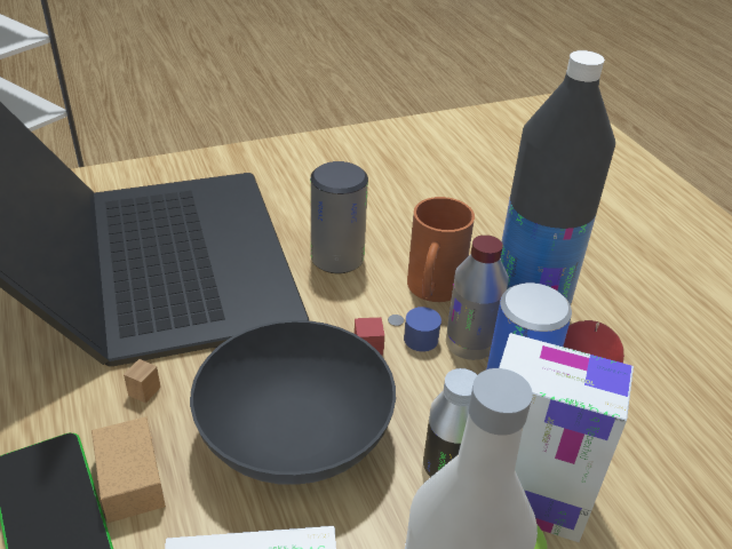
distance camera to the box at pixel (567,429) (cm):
58.2
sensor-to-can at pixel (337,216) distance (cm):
86.8
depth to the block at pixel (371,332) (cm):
80.8
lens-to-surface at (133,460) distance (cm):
66.3
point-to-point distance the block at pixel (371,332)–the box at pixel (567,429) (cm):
27.6
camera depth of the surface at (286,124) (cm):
249.5
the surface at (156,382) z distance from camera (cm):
76.4
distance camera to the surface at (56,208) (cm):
88.0
